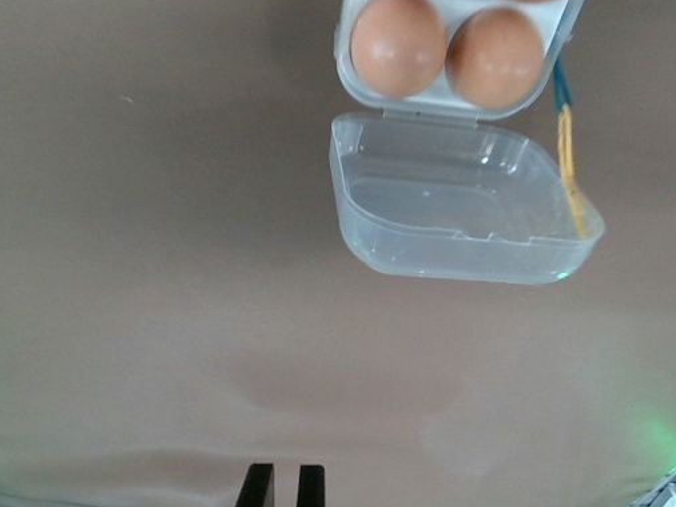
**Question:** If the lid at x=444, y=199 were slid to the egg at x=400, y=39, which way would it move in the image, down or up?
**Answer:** up

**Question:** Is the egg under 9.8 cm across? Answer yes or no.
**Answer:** yes

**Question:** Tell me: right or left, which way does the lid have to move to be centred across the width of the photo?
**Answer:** left

